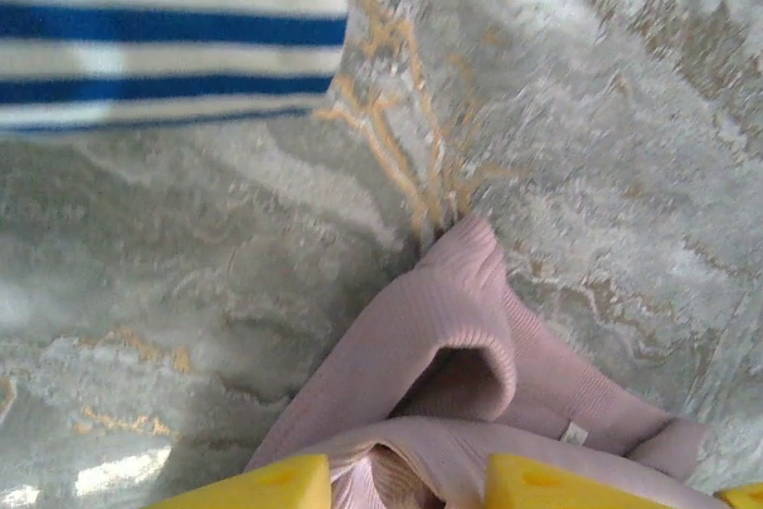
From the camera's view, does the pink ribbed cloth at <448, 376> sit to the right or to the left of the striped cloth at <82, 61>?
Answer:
right
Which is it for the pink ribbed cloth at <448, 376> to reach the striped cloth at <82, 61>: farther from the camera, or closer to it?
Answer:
closer
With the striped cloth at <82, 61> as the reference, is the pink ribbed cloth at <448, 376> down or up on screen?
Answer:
down
